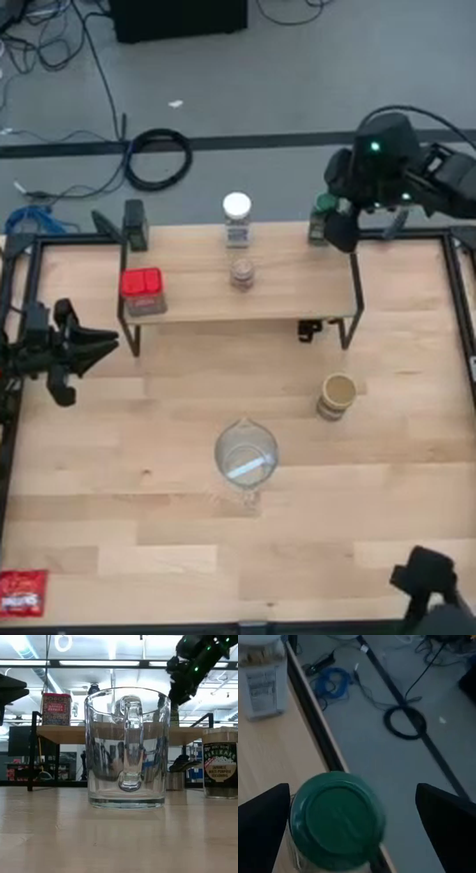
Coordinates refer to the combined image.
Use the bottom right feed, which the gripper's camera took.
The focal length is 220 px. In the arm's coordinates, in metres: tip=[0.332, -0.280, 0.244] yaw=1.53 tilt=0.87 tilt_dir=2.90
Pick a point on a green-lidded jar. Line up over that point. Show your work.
Green-lidded jar: pixel (337, 820)
Spot straight below the gripper: (353, 792)
Offset right in the image ≈ -0.010 m
Offset up in the image ≈ -0.016 m
Image right, in the arm's axes = (cos(yaw), sin(yaw)) = (cos(1.53), sin(1.53)) = (0.041, 0.999)
Image up, in the arm's axes = (-sin(yaw), cos(yaw)) = (-0.999, 0.041)
Move = offset right · image right + offset up · image up = -0.010 · (0.041, 0.999) + (-0.016) · (-0.999, 0.041) = (0.016, -0.011) m
New position = tip + move = (0.332, -0.280) + (0.016, -0.011) = (0.348, -0.291) m
Length of the move = √(0.016² + (-0.011)²) = 0.019 m
Lined up before the move (within 0.02 m)? 0.019 < 0.02, so yes
